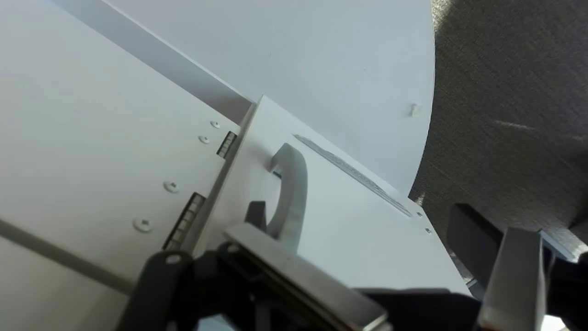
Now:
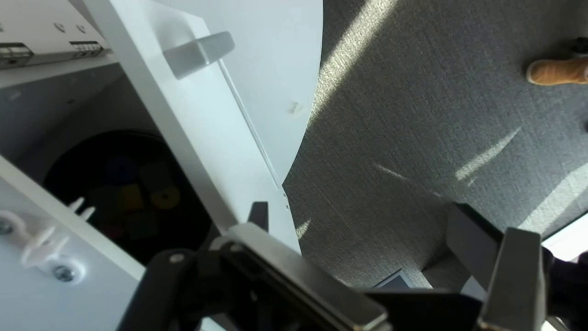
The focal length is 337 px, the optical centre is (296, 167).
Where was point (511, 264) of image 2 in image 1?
on the gripper
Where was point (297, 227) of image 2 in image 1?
[412, 203]
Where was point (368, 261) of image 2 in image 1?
[499, 226]
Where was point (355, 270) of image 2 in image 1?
hidden
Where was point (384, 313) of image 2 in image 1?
on the gripper
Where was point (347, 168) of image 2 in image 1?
[457, 132]
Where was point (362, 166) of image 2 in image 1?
[475, 125]
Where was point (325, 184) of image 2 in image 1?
[435, 153]
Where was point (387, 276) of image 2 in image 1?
hidden
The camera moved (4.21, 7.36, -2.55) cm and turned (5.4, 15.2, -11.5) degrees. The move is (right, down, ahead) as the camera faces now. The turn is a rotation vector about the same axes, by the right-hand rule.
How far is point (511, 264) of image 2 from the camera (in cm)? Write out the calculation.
In image 1: it moves with the camera, so can't triangulate
Depth by eye ≈ 10.3 cm
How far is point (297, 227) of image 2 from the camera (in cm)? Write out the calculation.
In image 1: (412, 203)
Lens distortion: small
Without the rotation = (412, 203) rotated by (-5.4, -15.2, 11.5) degrees = (308, 246)
Parallax in y = 246 - 227 = 19 px
Pixels from centre = 246 - 167 = 79 px
Depth = (focal length · move down - pixels from centre · move ahead) / parallax = (337 · 7.36 - 79 · (-2.55)) / 19 = (2480.32 - (-201.45)) / 19 = 2681.77 / 19 = 141.1 cm
